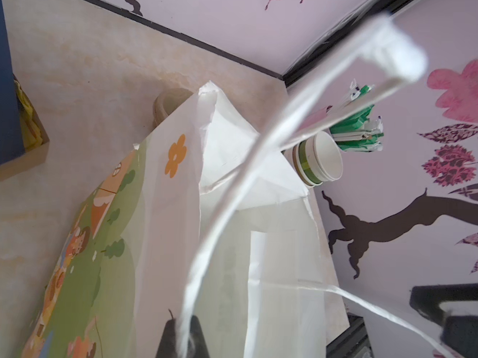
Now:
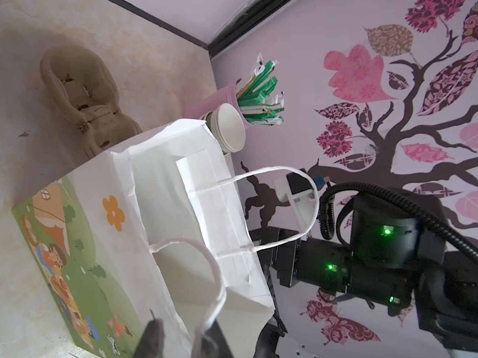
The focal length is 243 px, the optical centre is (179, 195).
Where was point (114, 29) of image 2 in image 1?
[203, 70]
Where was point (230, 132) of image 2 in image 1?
[327, 160]
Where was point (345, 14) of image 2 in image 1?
[454, 29]
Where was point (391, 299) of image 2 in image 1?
moved
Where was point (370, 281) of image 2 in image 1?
moved
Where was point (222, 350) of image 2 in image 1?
on the gripper
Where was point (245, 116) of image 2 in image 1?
[338, 143]
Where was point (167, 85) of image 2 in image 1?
[249, 116]
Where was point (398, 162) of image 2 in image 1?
out of view
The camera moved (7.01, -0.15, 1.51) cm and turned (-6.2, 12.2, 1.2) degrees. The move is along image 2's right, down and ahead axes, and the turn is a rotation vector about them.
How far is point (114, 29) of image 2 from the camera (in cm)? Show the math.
Match in image 1: (203, 70)
Lens distortion: small, but non-square pixels can throw off triangulation
Depth ≈ 52.1 cm
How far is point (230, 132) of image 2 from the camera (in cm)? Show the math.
Match in image 1: (327, 160)
Lens distortion: small
Without the rotation = (327, 160) rotated by (6.2, -12.2, -1.2) degrees = (265, 135)
Disparity in x = 265 − 230 = 35 px
Pixels from centre = 265 − 179 = 86 px
Depth = (focal length × move right − pixels from centre × move ahead) ÷ disparity = (243 × 7.01 − 86 × 1.51) ÷ 35 = (1703.43 − 129.86) ÷ 35 = 1573.57 ÷ 35 = 45.0 cm
